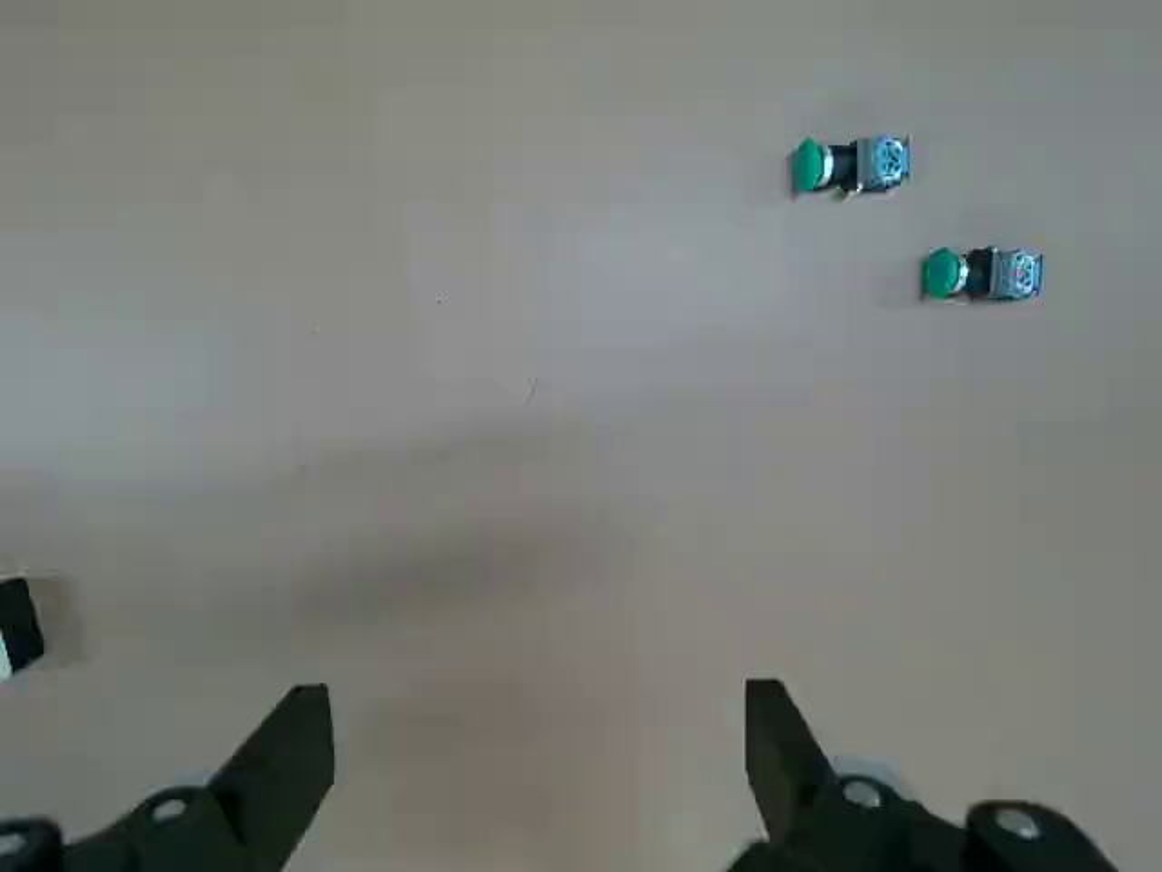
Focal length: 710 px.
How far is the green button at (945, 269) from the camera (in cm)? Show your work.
Real size ≈ 3.8 cm
Edges: (945, 247), (945, 297)
Apparent size = 297 - 247 = 50 px
Depth = focal length * real size / apparent size = 710 * 3.8 / 50 = 54.0 cm
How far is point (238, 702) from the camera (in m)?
0.594
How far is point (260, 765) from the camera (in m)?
0.111
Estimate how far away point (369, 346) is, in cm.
55.4
